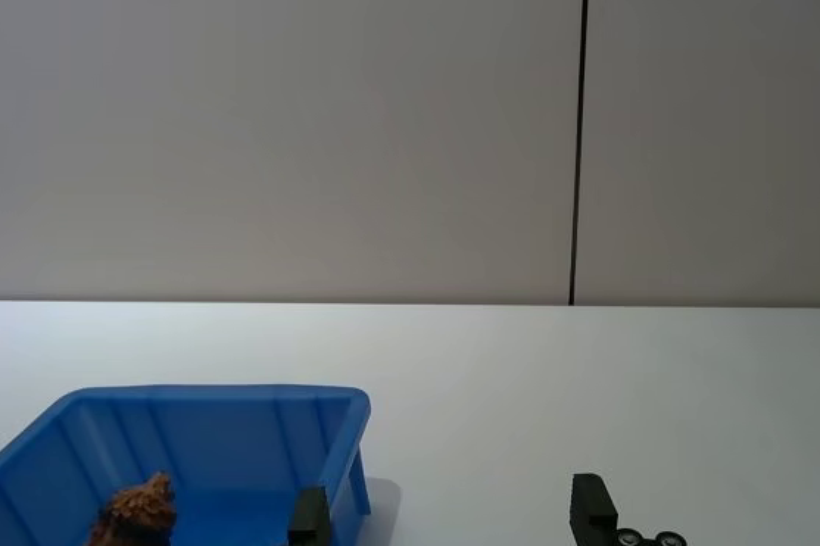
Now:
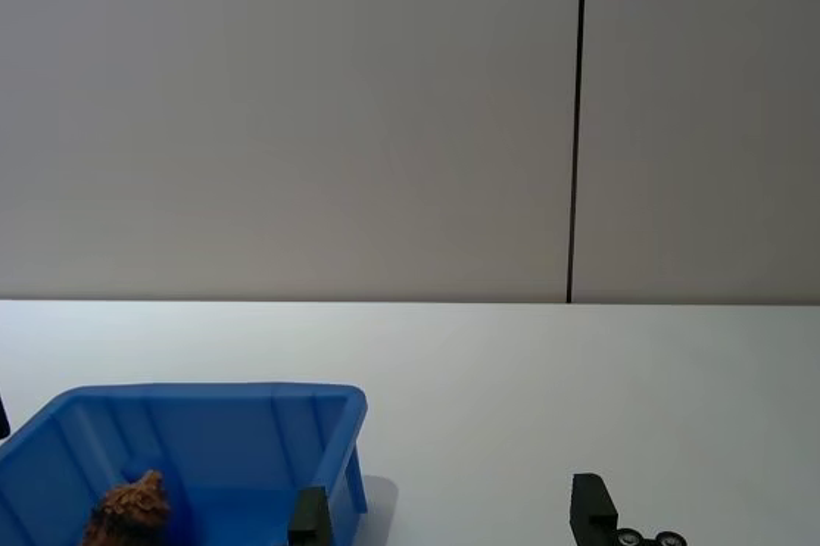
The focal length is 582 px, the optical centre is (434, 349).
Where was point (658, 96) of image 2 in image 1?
[661, 99]
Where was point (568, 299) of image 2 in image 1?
[571, 301]
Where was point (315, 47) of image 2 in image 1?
[319, 50]
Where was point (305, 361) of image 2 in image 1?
[308, 362]
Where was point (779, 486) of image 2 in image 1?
[782, 489]
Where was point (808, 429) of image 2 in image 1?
[812, 431]
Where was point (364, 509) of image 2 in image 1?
[367, 511]
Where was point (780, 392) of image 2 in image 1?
[783, 394]
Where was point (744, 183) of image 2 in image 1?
[747, 185]
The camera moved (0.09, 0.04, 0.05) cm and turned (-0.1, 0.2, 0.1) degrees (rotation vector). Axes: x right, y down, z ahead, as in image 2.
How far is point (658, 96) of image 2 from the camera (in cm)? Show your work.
In image 1: (661, 99)
Lens distortion: small
With the camera's turn undone = (661, 99) rotated by (0.1, -0.2, -0.1) degrees = (658, 98)
Parallax in y = 98 - 96 = 2 px, too small to triangulate
Depth ~ 43.4 cm
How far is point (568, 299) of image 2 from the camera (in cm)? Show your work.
In image 1: (571, 301)
Lens distortion: small
With the camera's turn undone = (571, 301) rotated by (0.1, -0.2, -0.1) degrees = (569, 300)
Parallax in x = 569 - 568 = 1 px, too small to triangulate
Depth ~ 53.6 cm
